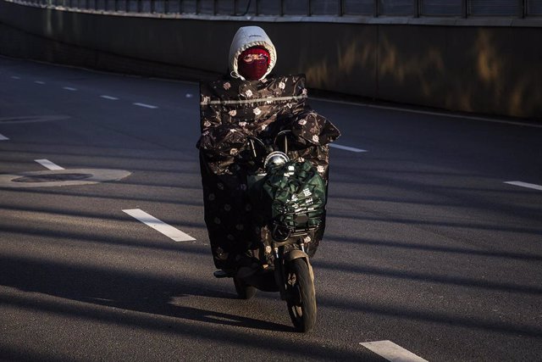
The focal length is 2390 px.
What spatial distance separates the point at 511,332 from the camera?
1208cm

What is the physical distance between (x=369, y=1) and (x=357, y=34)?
28.7 inches

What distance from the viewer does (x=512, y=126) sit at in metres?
35.4

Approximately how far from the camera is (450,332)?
12.1 meters

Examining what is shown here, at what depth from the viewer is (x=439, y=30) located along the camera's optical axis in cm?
4353

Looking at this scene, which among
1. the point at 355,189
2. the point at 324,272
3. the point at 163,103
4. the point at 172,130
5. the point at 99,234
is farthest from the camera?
the point at 163,103

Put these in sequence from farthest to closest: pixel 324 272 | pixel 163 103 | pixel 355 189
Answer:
1. pixel 163 103
2. pixel 355 189
3. pixel 324 272

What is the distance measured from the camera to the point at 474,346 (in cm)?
1157

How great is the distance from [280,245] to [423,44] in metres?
32.5

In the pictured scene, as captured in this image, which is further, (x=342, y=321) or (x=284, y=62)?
(x=284, y=62)

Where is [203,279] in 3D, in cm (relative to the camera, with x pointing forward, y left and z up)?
(1507, 42, -62)

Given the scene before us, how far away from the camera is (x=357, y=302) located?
1365 centimetres

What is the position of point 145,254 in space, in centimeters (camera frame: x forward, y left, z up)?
(1681, 88, -52)

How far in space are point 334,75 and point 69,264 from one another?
35.9m

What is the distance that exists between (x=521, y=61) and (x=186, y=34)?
37235 mm

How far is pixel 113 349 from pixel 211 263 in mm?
4426

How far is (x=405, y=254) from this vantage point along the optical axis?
1647cm

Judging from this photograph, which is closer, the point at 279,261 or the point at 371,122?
the point at 279,261

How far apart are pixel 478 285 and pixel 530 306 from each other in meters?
1.21

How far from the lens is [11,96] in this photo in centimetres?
5702

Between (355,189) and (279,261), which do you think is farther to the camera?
(355,189)

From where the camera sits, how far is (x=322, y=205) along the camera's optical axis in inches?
466

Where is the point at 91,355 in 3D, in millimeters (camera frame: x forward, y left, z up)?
(11518, 868, -841)
